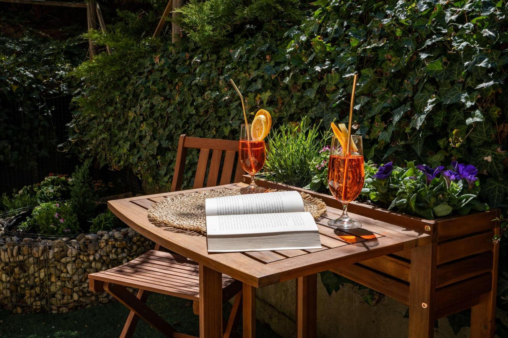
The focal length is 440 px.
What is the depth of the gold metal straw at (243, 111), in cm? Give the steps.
Edges: (231, 78), (249, 139)
Real size ≈ 24.6 cm
Size in the image = √((249 − 231)² + (139 − 78)²) = 64 px
Distance from the camera = focal length × real size / size in the image = 440 × 24.6 / 64 = 169.1 cm
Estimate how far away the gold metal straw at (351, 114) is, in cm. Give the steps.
Edges: (355, 73), (347, 155)
Real size ≈ 23.8 cm
Size in the image = √((355 − 347)² + (155 − 73)²) = 82 px
Distance from the camera = focal length × real size / size in the image = 440 × 23.8 / 82 = 127.7 cm
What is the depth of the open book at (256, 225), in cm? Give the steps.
Edges: (206, 227), (315, 222)
Real size ≈ 31.3 cm
Size in the image = √((315 − 206)² + (227 − 222)²) = 109 px
Distance from the camera = focal length × real size / size in the image = 440 × 31.3 / 109 = 126.3 cm
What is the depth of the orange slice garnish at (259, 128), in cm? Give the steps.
Edges: (266, 111), (255, 141)
Real size ≈ 12.3 cm
Size in the image = √((266 − 255)² + (141 − 111)²) = 32 px
Distance from the camera = focal length × real size / size in the image = 440 × 12.3 / 32 = 169.1 cm
